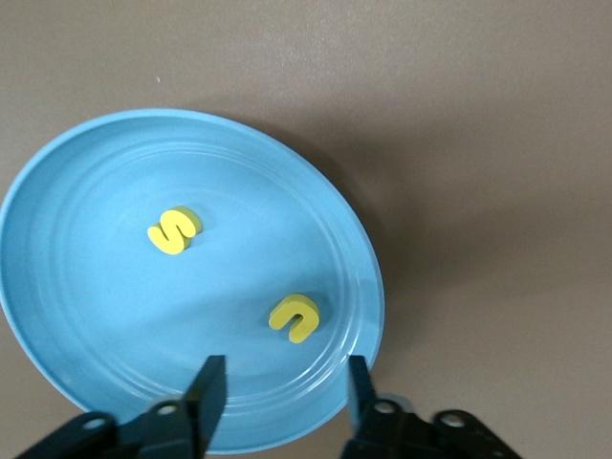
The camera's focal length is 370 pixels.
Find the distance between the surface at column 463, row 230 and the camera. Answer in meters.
0.189 m.
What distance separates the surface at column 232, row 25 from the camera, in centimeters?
16.2 cm.
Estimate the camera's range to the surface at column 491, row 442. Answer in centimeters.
9.6 cm.
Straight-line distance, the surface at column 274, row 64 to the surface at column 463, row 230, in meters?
0.122 m.
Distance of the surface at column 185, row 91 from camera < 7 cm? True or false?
False.
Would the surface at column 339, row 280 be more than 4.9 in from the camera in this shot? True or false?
True.
